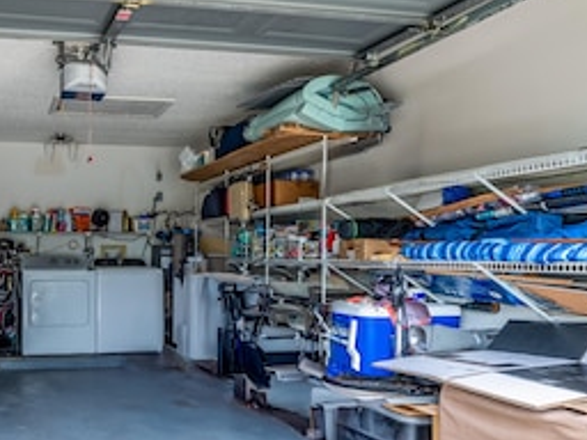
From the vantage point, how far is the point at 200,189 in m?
9.51

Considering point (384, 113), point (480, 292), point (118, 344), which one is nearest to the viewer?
point (480, 292)

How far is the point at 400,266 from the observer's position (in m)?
4.41

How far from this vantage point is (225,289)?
24.5 ft

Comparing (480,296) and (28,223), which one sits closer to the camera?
(480,296)

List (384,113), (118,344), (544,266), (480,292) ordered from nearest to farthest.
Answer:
(544,266) < (480,292) < (384,113) < (118,344)

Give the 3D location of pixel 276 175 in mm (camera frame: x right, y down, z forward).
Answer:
(-135, -355, 6718)

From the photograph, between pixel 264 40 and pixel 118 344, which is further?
pixel 118 344

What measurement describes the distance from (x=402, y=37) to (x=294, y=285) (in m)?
2.63

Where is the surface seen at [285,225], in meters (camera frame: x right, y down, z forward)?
(-0.06, 0.06, 6.83)

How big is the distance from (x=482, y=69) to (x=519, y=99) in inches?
16.7

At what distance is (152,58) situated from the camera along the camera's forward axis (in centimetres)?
558

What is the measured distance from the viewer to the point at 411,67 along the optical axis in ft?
17.2

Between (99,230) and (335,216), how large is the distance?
4388 mm

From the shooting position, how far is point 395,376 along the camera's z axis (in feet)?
14.4

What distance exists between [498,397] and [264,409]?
3257mm

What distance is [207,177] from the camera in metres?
8.17

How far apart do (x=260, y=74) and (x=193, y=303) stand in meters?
3.18

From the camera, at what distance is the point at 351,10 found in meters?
4.32

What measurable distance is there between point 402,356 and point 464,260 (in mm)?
780

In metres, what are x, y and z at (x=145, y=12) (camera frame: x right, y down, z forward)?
(-0.78, -1.10, 4.47)

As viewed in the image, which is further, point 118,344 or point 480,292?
point 118,344

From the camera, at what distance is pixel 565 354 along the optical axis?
3533 millimetres
